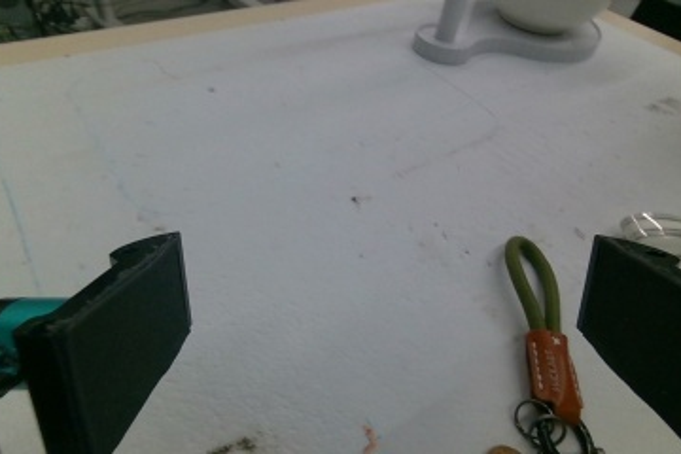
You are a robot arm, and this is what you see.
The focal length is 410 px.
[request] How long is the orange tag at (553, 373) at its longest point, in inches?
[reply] About 1.5 in.
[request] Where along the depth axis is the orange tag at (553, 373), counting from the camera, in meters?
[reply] About 0.182 m.
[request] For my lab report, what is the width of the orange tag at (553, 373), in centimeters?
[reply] About 2.1 cm.
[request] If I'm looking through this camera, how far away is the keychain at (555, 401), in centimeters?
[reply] About 17.5 cm.
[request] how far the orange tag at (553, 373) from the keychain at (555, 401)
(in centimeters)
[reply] About 1.2 cm.
